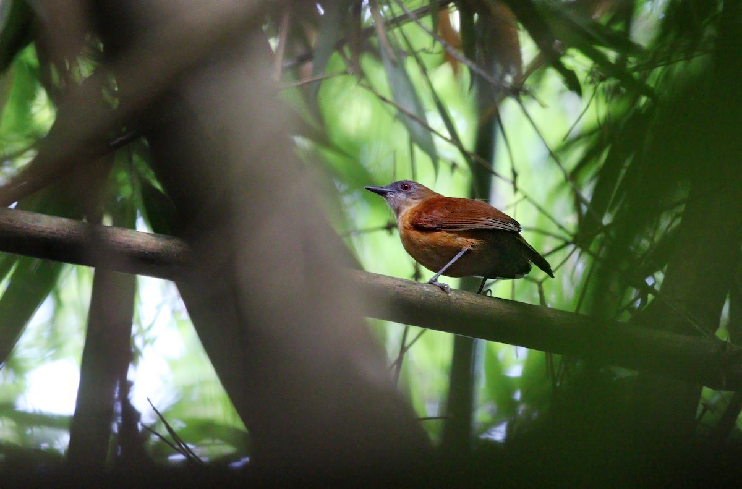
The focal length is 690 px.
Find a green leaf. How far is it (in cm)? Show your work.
Location: (409, 103)
Edges: (382, 47), (437, 171)
Size in pixels = √((437 - 382)² + (171 - 47)²) = 136 px
Real size ≈ 10.9 cm
Distance = focal length · real size / size in pixels = 690 · 10.9 / 136 = 55.3 cm
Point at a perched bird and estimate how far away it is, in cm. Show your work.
Location: (457, 235)
Edges: (366, 189), (553, 277)
Size in pixels = √((553 - 366)² + (277 - 189)²) = 207 px
Real size ≈ 15.6 cm
Distance = focal length · real size / size in pixels = 690 · 15.6 / 207 = 52.0 cm
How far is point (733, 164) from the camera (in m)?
0.228
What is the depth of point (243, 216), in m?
0.331
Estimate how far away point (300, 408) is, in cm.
31.8
